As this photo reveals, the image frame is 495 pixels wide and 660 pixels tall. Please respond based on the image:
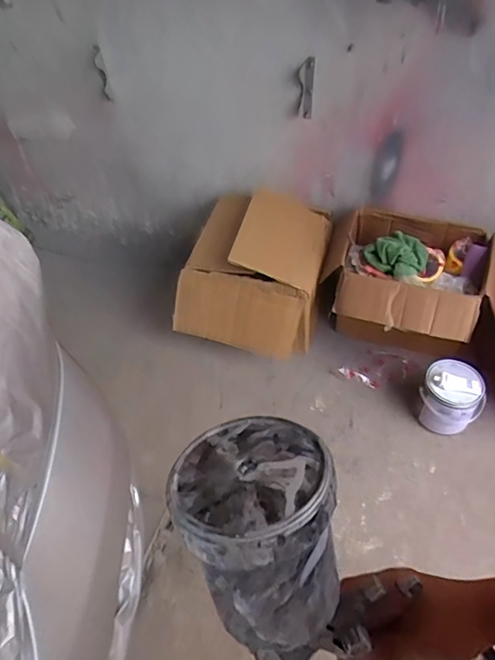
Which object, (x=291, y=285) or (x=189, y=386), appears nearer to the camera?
(x=291, y=285)

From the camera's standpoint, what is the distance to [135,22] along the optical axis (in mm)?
1515

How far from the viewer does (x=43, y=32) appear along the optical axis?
160.3 centimetres

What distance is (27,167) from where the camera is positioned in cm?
208.2

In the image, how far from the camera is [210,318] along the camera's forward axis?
1647mm

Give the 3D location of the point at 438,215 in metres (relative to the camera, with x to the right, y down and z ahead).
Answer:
(0.658, -0.395, 1.681)

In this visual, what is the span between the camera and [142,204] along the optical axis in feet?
6.53

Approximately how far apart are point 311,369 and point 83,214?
1.28 m

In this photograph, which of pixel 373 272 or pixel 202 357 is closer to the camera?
pixel 373 272

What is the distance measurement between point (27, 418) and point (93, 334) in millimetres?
1228

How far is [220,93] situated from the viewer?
1589 millimetres

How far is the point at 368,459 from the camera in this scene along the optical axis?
145.9 centimetres

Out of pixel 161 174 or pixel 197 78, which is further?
pixel 161 174

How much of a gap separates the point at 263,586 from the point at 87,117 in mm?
1903

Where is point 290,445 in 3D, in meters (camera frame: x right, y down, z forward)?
(0.026, 0.070, 0.295)

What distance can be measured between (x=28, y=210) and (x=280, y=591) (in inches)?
91.78

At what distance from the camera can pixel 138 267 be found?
2.29 metres

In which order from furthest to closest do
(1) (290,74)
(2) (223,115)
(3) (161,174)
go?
(3) (161,174)
(2) (223,115)
(1) (290,74)

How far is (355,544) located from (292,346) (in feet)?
2.16

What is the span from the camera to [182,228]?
2.03 metres

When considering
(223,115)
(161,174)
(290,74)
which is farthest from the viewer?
(161,174)

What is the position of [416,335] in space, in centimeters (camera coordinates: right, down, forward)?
(49.9, 1.7, 143.5)

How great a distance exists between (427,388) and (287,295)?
1.621 ft
